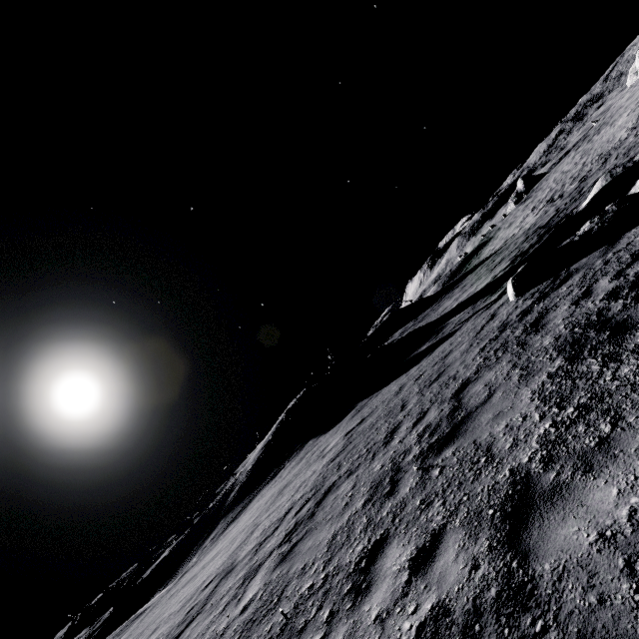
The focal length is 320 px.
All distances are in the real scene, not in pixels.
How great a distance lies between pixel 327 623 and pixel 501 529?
241cm

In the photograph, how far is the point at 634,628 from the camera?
5.79 ft

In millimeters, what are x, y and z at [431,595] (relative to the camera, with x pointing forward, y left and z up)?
(2986, -1050, -2580)

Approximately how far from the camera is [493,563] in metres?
2.78

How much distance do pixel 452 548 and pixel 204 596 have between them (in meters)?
8.90

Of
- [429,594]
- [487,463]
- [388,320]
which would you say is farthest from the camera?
[388,320]

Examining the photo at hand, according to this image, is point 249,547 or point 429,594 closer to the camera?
point 429,594

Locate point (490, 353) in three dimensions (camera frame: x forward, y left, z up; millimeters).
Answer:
(7598, -4072, -819)

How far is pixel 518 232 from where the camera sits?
44.2m

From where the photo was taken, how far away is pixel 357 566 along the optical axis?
4301 mm

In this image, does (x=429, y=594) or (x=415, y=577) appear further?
(x=415, y=577)

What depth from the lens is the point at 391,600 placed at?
3316mm

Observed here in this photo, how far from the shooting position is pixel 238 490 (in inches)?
859

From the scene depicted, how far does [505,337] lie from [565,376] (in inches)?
143

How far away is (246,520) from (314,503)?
7559 mm

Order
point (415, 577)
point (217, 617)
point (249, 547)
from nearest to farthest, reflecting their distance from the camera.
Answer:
point (415, 577) < point (217, 617) < point (249, 547)

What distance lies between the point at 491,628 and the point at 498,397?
11.9ft

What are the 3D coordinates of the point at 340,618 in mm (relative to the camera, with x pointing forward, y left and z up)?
(3678, -247, -3442)

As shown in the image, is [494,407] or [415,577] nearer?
[415,577]

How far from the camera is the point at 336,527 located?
5852mm

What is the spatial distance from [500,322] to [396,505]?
6.70 m

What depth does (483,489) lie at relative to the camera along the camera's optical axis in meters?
3.70

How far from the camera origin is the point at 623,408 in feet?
10.3
